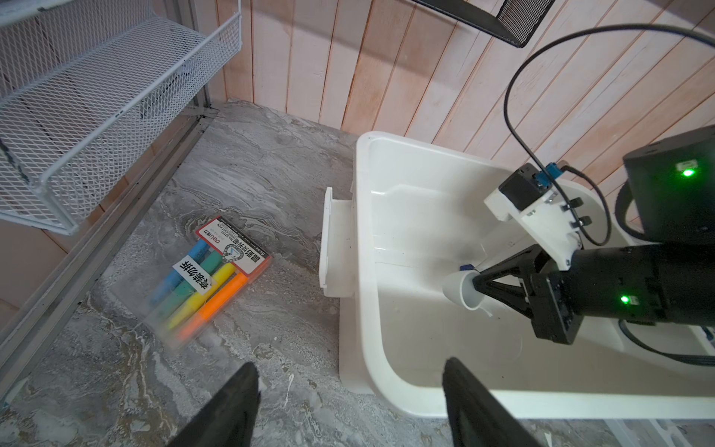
(1) In the direction the fingers point, how far is the white rack at (63, 54) ahead of the jaws?
Solution: 0.236 m
(2) How far vertically does the white rack at (63, 54) sit from the gripper's forward line, in the gripper's own frame?
Solution: Up by 0.122 m
(3) If we only count the gripper's forward direction, how far is the white bin at (415, 225) from the fingertips?
Solution: 0.266 m
(4) Q: lateral offset of the white rack at (63, 54) from the end effector's fingertips.
Solution: Left by 0.279 m
